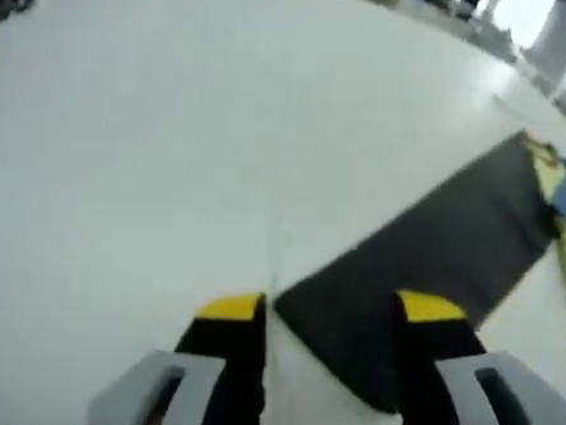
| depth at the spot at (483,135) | 294 millimeters |
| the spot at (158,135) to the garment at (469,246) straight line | 256 millimeters |
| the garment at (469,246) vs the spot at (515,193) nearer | the garment at (469,246) |
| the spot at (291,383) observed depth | 116 millimeters |
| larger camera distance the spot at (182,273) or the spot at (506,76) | the spot at (506,76) |
